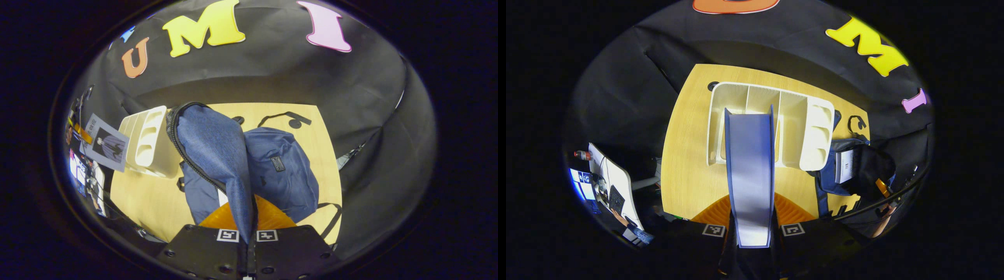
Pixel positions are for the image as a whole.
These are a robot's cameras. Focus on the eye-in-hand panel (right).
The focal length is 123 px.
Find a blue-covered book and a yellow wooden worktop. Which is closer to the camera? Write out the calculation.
Blue-covered book: at (750, 171), depth ≈ 9.5 cm
Yellow wooden worktop: at (685, 171), depth ≈ 38.1 cm
Comparison: 9.5 < 38.1
Closer to the camera: blue-covered book
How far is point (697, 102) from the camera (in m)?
0.410
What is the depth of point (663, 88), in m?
0.507
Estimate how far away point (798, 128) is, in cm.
33.0
